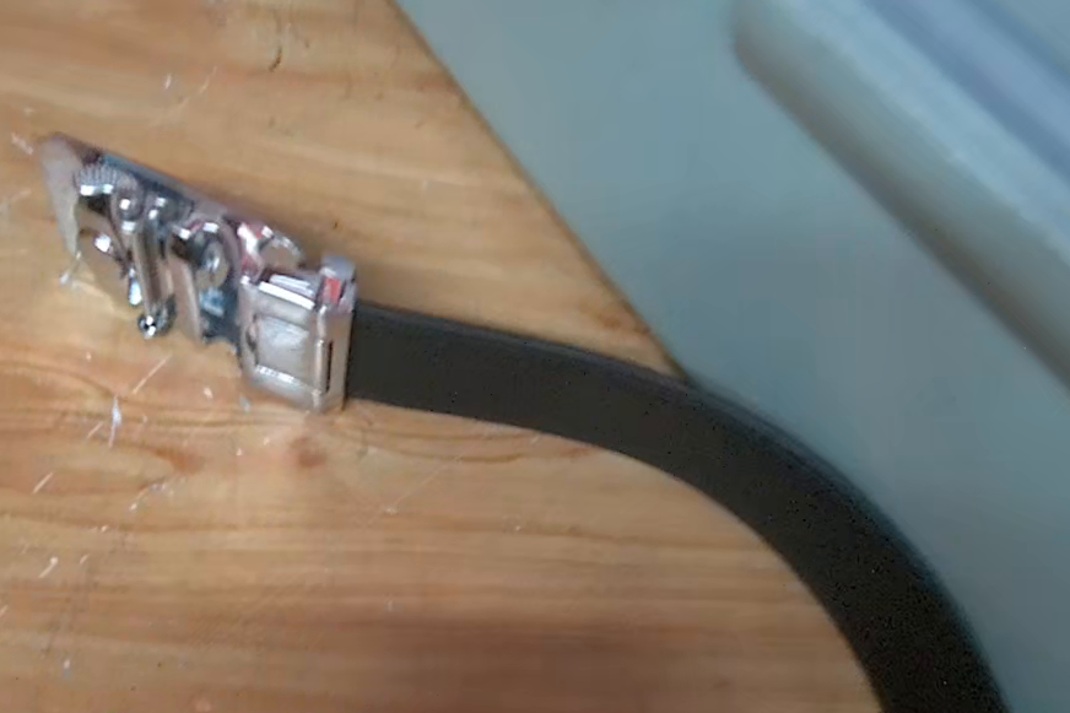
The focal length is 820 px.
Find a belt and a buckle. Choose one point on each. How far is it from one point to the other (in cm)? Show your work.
Belt: at (138, 227), depth ≈ 18.8 cm
Buckle: at (203, 269), depth ≈ 18.9 cm
Gap in the image plane ≈ 1.7 cm
Depth gap = 18.9 - 18.8 = 0.1 cm
Straight-line distance = √(gap in the image plane² + depth gap²) = √(1.7² + 0.1²) = 1.7 cm
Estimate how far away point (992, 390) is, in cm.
14.3
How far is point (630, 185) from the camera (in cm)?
20.9
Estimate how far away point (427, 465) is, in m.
0.209
